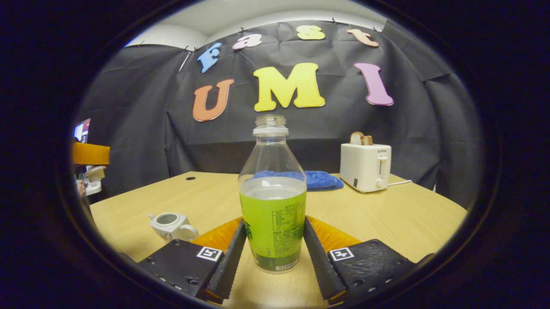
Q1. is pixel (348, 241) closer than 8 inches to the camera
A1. Yes.

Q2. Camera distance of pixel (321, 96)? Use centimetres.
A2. 57.7 centimetres.

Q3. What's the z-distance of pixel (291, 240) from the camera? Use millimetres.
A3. 106 millimetres.

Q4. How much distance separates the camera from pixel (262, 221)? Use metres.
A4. 0.101 metres.

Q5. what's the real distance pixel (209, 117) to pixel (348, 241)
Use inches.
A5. 35.8 inches.

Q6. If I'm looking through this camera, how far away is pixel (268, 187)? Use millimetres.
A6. 101 millimetres.

